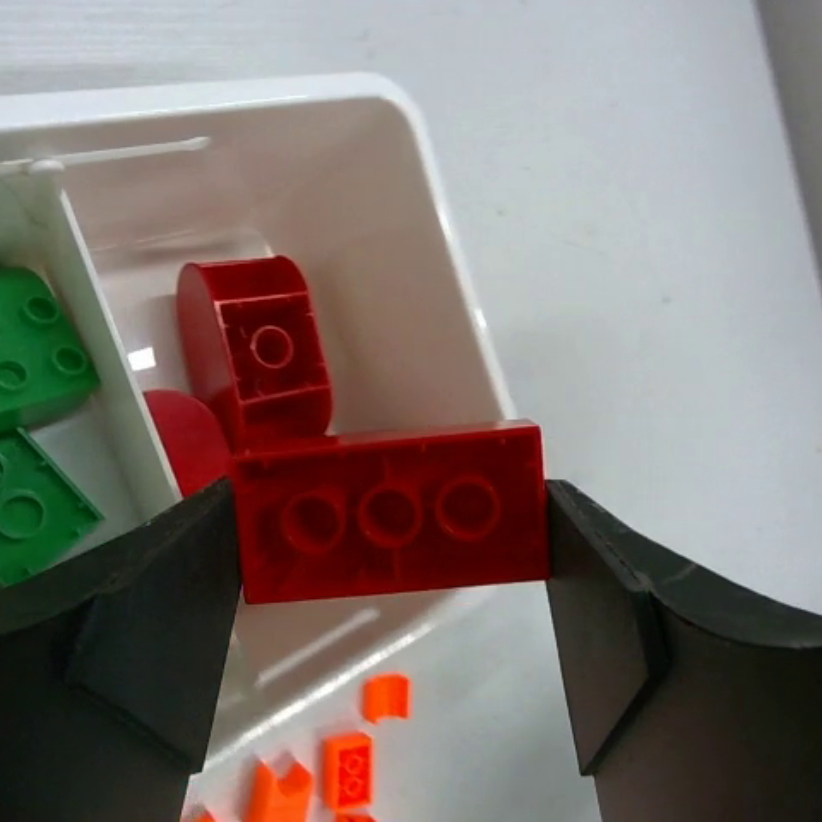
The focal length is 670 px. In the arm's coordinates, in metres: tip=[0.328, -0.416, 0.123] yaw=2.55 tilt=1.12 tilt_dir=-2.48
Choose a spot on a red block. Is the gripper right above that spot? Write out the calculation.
Red block: pixel (353, 514)
Spot straight below the gripper: (405, 493)
Error right in the image ≈ -0.017 m
Error up in the image ≈ -0.005 m
Image right, in the arm's axes = (cos(yaw), sin(yaw)) = (cos(2.55), sin(2.55)) = (-0.830, 0.558)
Image up, in the arm's axes = (-sin(yaw), cos(yaw)) = (-0.558, -0.830)
Move = error right × image right + error up × image up = -0.017 × (-0.830, 0.558) + (-0.005) × (-0.558, -0.830) = (0.017, -0.005) m
Target = tip + move = (0.328, -0.416) + (0.017, -0.005) = (0.345, -0.421) m
Distance to move = √(0.017² + (-0.005)²) = 0.018 m
Lined up (within 0.02 m)? 0.018 < 0.02, so yes
